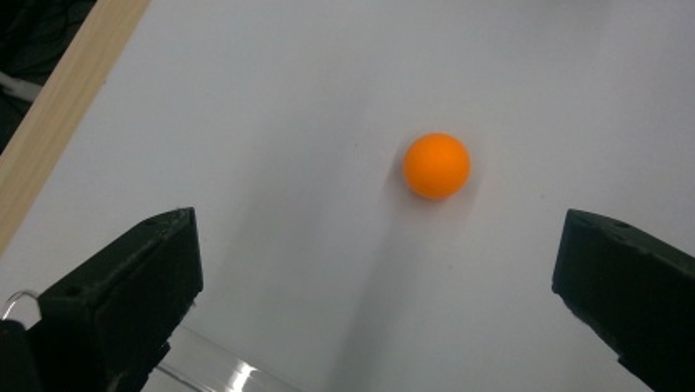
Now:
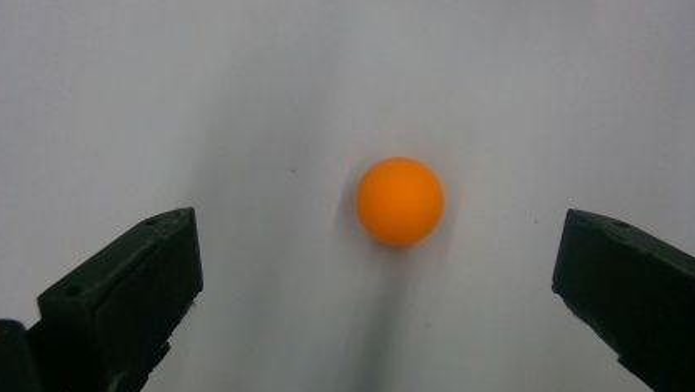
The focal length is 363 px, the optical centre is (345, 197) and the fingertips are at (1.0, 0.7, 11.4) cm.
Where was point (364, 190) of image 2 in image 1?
[410, 156]
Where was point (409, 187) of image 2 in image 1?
[443, 153]
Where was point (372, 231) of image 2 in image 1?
[413, 185]
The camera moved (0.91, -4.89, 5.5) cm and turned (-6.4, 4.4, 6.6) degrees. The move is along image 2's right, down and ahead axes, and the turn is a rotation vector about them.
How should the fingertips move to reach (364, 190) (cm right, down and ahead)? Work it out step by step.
Match in image 1: (410, 156)
Lens distortion: small
With the camera's turn undone = (410, 156) rotated by (6.4, -4.4, -6.6) degrees = (375, 109)
Parallax in y = 109 − 190 = -81 px
Pixels from centre = 109 − 197 = -88 px
Depth = (focal length × move down − pixels from centre × move ahead) / parallax = (363 × (-4.89) − (-88) × 5.5) / (-81) = (-1775.07 − (-484)) / (-81) = -1291.07 / (-81) = 15.9 cm
Right of the camera = (x − centre x) × depth / focal length = (364 − 345) × 15.9 / 363 = 0.8 cm
Down from the camera = (y − centre y) × depth / focal length = (190 − 197) × 15.9 / 363 = -0.3 cm
From the fingertips = (right, down, depth) − fingertips = (0.8, -0.3, 15.9) − (1.0, 0.7, 11.4) = (-0.2, -1.0, 4.5) cm
Between the fingers? no
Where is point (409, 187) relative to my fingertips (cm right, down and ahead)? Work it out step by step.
Match in image 1: (443, 153)
Lens distortion: small
With the camera's turn undone = (443, 153) rotated by (6.4, -4.4, -6.6) degrees = (407, 103)
Parallax in y = 103 − 187 = -84 px
Pixels from centre = 103 − 197 = -94 px
Depth = (focal length × move down − pixels from centre × move ahead) / parallax = (363 × (-4.89) − (-94) × 5.5) / (-84) = (-1775.07 − (-517)) / (-84) = -1258.07 / (-84) = 15.0 cm
Right of the camera = (x − centre x) × depth / focal length = (409 − 345) × 15.0 / 363 = 2.6 cm
Down from the camera = (y − centre y) × depth / focal length = (187 − 197) × 15.0 / 363 = -0.4 cm
From the fingertips = (right, down, depth) − fingertips = (2.6, -0.4, 15.0) − (1.0, 0.7, 11.4) = (1.6, -1.1, 3.6) cm
Between the fingers? no
